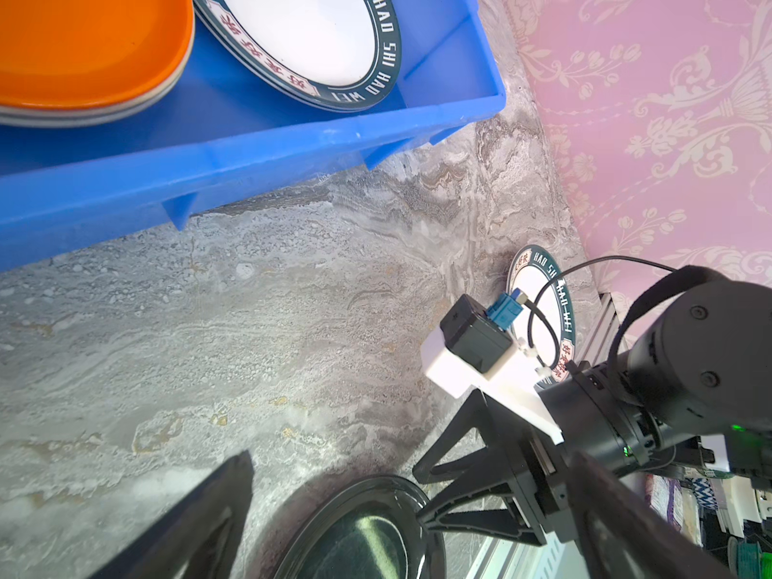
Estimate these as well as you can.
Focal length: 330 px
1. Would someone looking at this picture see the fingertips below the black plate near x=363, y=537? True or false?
false
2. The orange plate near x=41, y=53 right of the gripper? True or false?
false
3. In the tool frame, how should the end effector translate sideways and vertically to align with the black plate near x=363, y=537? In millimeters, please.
left 32 and down 168
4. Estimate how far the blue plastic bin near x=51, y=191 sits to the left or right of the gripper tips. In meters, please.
left 0.097
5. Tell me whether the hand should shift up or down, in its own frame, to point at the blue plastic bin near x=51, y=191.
up
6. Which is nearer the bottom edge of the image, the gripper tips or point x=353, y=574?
point x=353, y=574
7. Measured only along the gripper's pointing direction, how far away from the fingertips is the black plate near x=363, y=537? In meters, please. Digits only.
0.071
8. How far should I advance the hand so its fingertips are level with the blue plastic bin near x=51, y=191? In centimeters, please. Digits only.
3.0
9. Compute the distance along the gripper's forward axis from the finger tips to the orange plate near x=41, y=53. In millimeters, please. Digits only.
102
